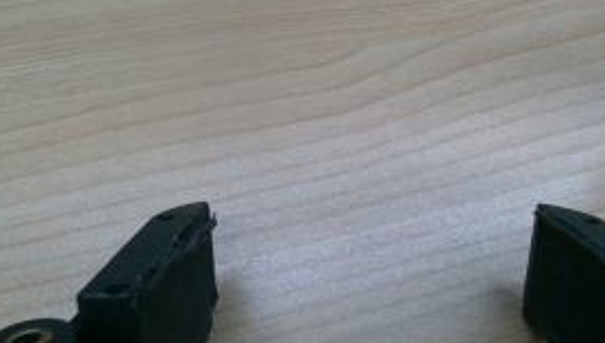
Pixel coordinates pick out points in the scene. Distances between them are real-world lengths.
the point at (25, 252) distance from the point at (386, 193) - 3.4 in
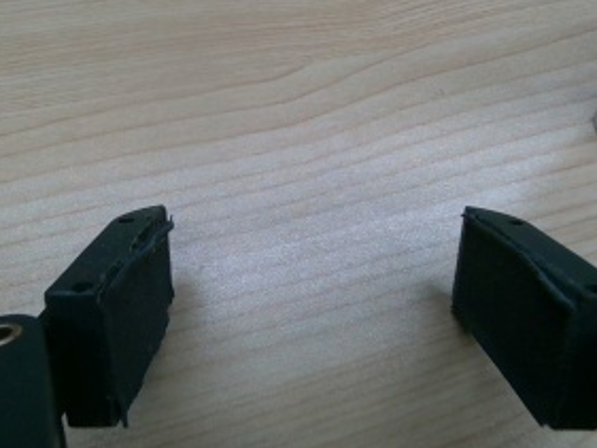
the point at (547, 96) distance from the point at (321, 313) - 3.8 in
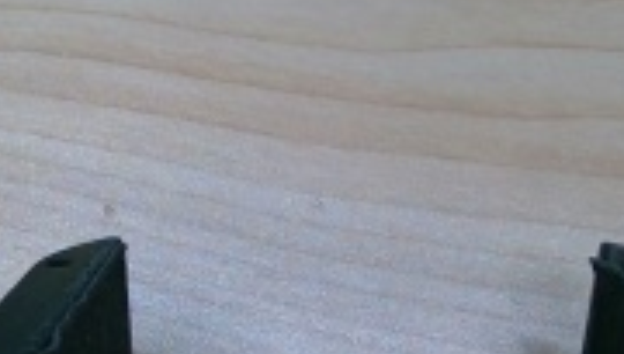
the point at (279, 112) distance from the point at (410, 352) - 1.9 in
